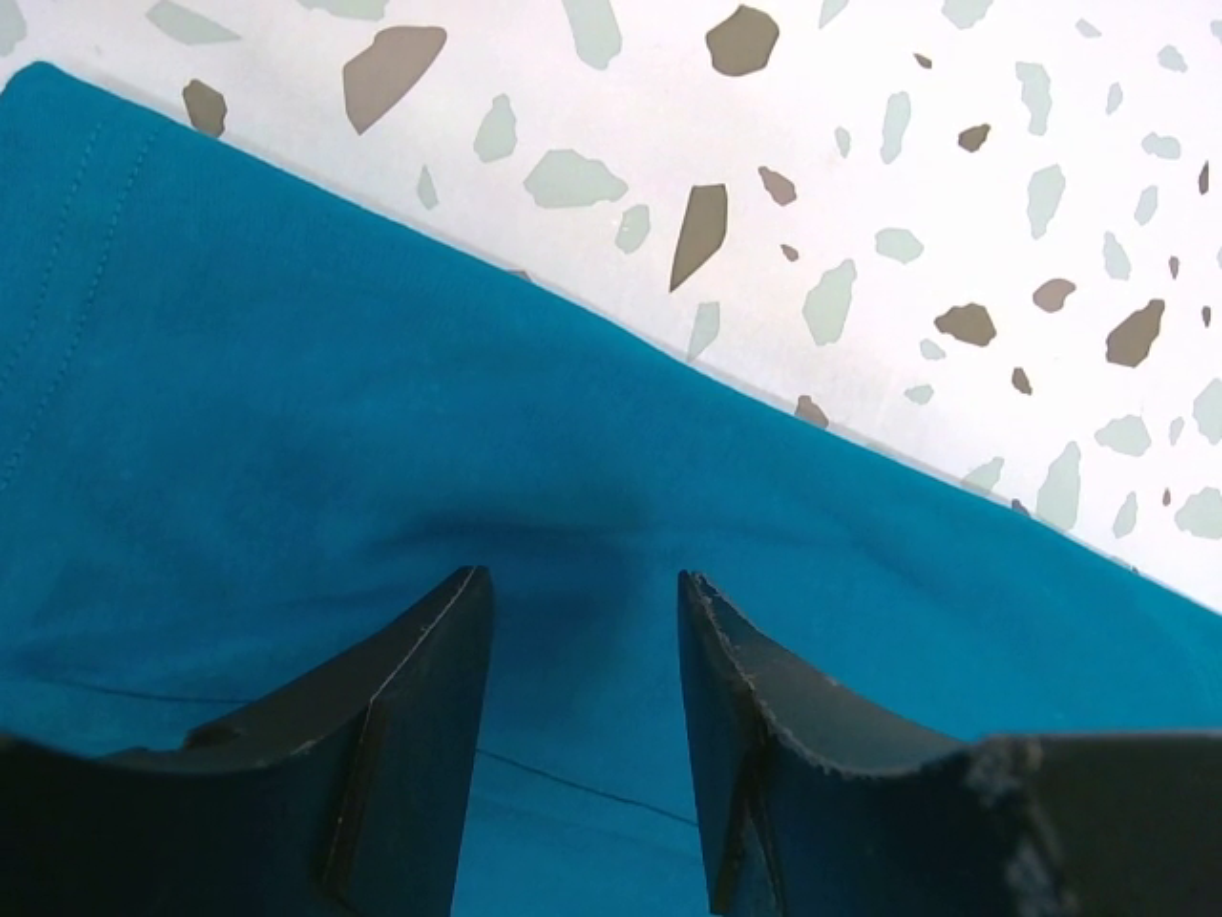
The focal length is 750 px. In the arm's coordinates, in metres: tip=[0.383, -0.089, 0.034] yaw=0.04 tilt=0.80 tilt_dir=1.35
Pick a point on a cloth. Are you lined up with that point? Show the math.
Cloth: at (382, 421)
Spot straight below the gripper: (561, 565)
Offset right in the picture ≈ -0.039 m
Offset up in the picture ≈ 0.033 m
Picture right, in the arm's axes = (cos(yaw), sin(yaw)) = (cos(0.04), sin(0.04)) = (0.999, 0.040)
Picture up, in the arm's axes = (-sin(yaw), cos(yaw)) = (-0.040, 0.999)
Move = offset right × picture right + offset up × picture up = -0.039 × (0.999, 0.040) + 0.033 × (-0.040, 0.999) = (-0.040, 0.031) m
Target = tip + move = (0.383, -0.089) + (-0.040, 0.031) = (0.343, -0.058) m
Distance to move = √((-0.040)² + 0.031²) = 0.051 m
Lined up (within 0.02 m)? 0.051 ≥ 0.02, so no
